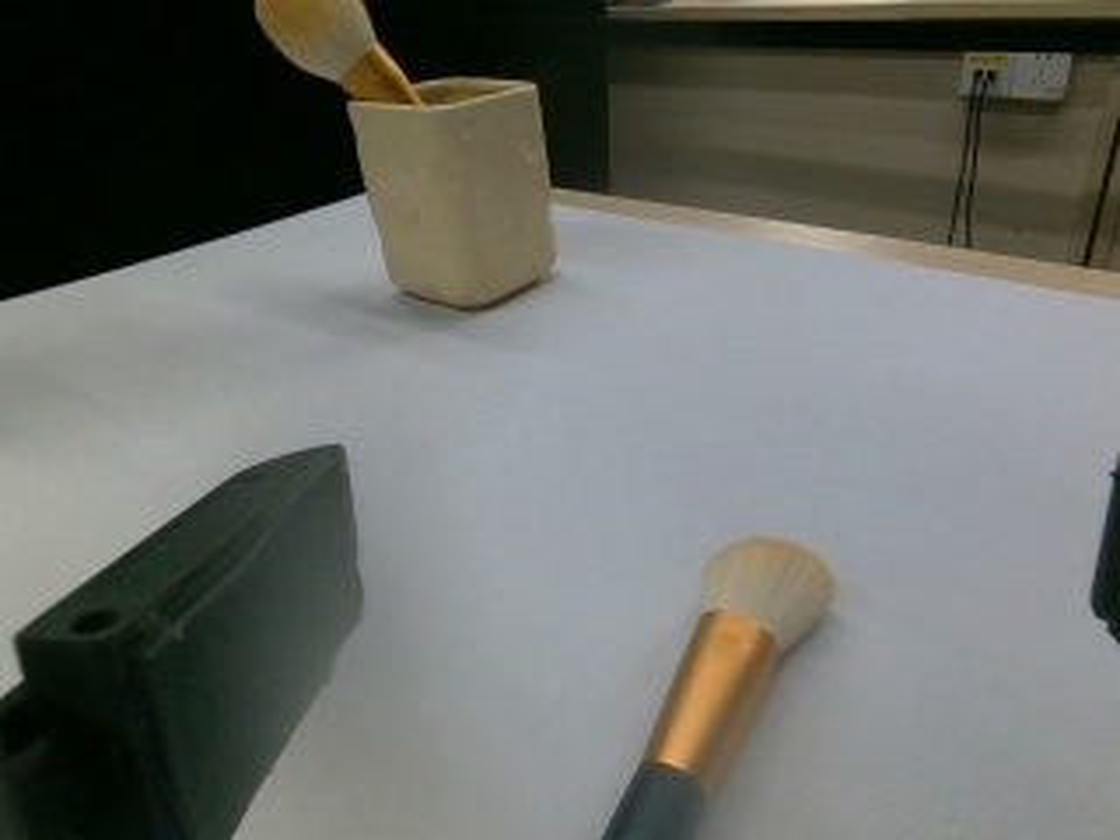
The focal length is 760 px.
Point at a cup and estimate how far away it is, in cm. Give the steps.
Pixel: (453, 166)
Opposite edges: (371, 206), (547, 181)
Apparent size = sqrt((547 - 371)^2 + (206 - 181)^2) = 178 px
True size: about 9.7 cm
Depth = focal length * true size / apparent size = 760 * 9.7 / 178 = 41.4 cm
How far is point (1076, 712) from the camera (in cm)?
18.7
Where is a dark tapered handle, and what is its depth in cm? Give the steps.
Pixel: (659, 806)
Opposite edges: (624, 801), (701, 801)
Apparent size = 701 - 624 = 77 px
True size: about 1.6 cm
Depth = focal length * true size / apparent size = 760 * 1.6 / 77 = 15.8 cm
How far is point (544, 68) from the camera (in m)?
1.289
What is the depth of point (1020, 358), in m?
0.345
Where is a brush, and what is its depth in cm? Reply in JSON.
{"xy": [768, 586], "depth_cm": 20.5}
